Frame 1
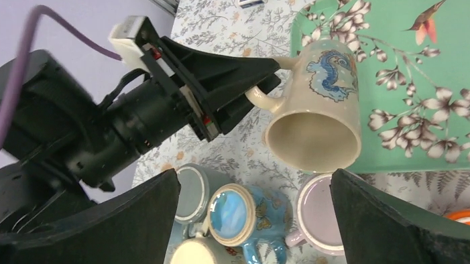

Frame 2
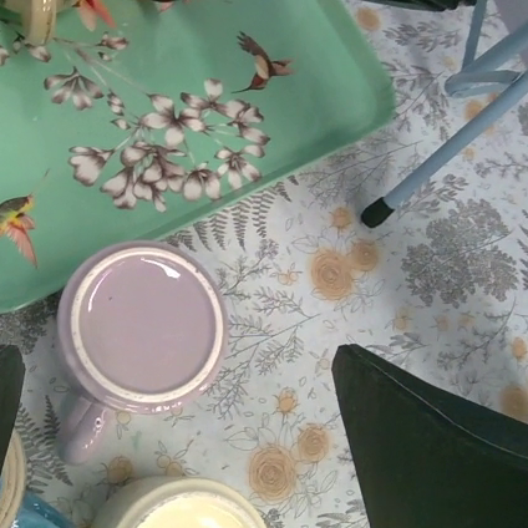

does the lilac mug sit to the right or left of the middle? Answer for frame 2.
left
